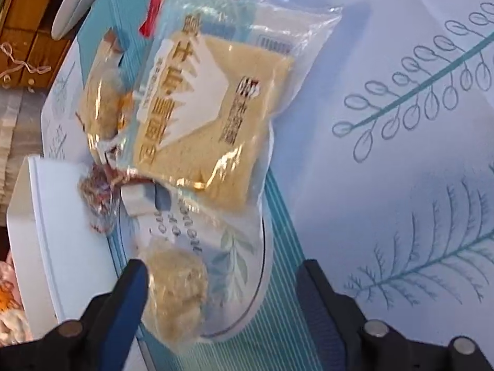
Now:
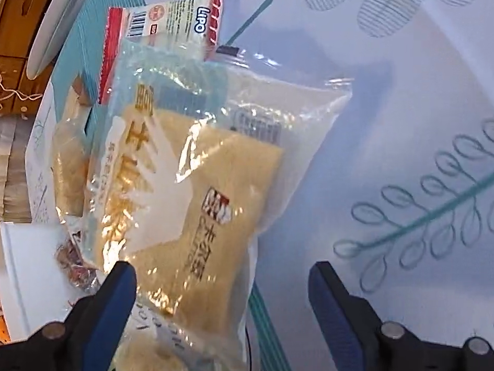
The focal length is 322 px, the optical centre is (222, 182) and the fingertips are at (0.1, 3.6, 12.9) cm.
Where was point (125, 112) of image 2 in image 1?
[173, 36]
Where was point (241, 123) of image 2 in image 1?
[263, 44]
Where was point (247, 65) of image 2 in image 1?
[269, 1]
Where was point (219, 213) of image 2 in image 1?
[250, 91]
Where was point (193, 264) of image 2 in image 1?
[227, 134]
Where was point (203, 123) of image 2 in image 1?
[233, 43]
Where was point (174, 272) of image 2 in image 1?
[208, 148]
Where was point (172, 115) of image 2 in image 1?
[210, 37]
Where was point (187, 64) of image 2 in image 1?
[223, 1]
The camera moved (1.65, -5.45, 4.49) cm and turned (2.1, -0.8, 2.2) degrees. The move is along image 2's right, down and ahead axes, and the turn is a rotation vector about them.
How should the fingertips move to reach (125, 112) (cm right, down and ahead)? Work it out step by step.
Same point in image 1: (173, 36)
Lens distortion: too large to triangulate
Depth by eye: about 15.8 cm
Right of the camera: about -5.0 cm
Down from the camera: about -3.6 cm
Offset = (right, down, depth) - fingertips = (-5.0, -3.6, 15.8) - (0.1, 3.6, 12.9) = (-5.1, -7.2, 2.9) cm
Between the fingers? no
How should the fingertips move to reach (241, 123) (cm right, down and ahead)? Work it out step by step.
Same point in image 1: (263, 44)
Lens distortion: too large to triangulate
Depth by eye: about 12.2 cm
Right of the camera = (x - centre x) * depth / focal length = (241 - 222) * 12.2 / 322 = 0.7 cm
Down from the camera = (y - centre y) * depth / focal length = (123 - 182) * 12.2 / 322 = -2.2 cm
Offset = (right, down, depth) - fingertips = (0.7, -2.2, 12.2) - (0.1, 3.6, 12.9) = (0.6, -5.8, -0.7) cm
Between the fingers? no
